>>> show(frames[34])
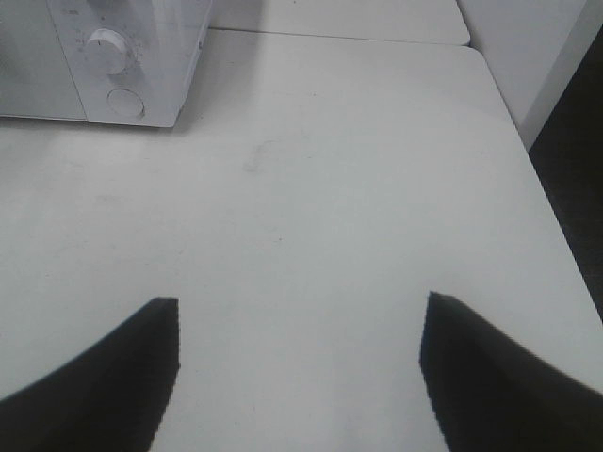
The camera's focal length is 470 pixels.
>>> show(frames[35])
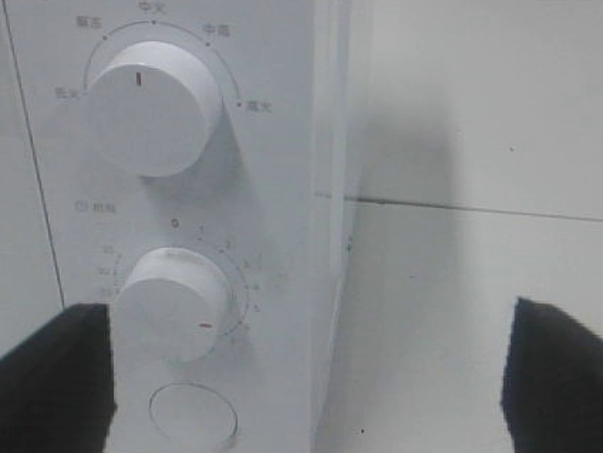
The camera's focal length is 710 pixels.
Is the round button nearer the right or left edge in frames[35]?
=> Left.
